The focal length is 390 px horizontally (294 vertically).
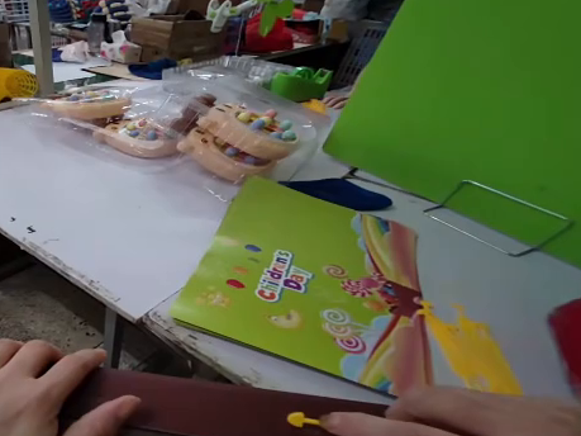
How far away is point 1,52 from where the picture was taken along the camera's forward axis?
1064 mm

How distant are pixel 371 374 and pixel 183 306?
0.203 metres

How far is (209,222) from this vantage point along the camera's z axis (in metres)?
0.652

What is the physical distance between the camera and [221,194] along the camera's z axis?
707 millimetres

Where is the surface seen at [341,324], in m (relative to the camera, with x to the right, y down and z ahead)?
(0.053, 0.165, 0.526)

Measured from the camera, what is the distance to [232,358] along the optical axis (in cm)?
42.7

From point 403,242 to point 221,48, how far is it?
1297 millimetres

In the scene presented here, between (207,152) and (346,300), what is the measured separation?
0.394 meters

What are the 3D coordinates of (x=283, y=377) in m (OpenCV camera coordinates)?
(-0.006, 0.214, 0.432)

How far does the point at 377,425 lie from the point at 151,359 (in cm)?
96.1

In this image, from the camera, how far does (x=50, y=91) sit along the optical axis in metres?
0.961

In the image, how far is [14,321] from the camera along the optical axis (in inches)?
39.47

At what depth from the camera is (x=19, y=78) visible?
0.901 m

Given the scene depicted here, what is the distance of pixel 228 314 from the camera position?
478 mm

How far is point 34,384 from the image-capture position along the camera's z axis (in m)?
0.177

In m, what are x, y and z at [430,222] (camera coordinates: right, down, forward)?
(0.200, 0.012, 0.795)

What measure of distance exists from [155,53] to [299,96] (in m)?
0.585
